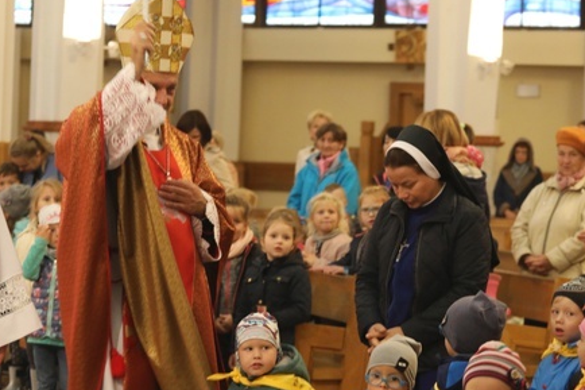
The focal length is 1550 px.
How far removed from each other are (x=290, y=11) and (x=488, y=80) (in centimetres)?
936

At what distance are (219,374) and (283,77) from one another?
15924 mm

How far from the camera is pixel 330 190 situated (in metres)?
9.96

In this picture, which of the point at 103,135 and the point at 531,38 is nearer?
the point at 103,135

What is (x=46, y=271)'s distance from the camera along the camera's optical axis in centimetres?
910

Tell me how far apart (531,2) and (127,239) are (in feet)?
50.5

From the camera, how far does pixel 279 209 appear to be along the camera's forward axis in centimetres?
832

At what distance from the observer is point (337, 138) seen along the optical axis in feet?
35.5

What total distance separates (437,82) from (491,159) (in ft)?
2.84

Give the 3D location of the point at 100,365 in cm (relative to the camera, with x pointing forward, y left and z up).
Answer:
(584, 72, -64)

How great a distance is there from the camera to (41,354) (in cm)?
890

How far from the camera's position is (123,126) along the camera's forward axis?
5.78 metres

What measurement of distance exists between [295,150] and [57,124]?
8.93 metres

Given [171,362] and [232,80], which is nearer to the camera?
[171,362]

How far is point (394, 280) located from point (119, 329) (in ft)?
3.50

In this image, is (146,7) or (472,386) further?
(146,7)

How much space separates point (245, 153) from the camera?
2179cm

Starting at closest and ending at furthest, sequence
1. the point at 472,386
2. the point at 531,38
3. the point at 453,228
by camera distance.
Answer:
the point at 472,386 → the point at 453,228 → the point at 531,38

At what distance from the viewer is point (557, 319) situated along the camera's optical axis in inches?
213

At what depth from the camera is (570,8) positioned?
20416mm

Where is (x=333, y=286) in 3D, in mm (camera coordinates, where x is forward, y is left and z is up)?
(8853, -235, -523)

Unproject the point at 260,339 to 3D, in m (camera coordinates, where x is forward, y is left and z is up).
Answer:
(5.82, 0.12, -0.54)

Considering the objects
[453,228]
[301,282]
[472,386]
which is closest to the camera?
[472,386]
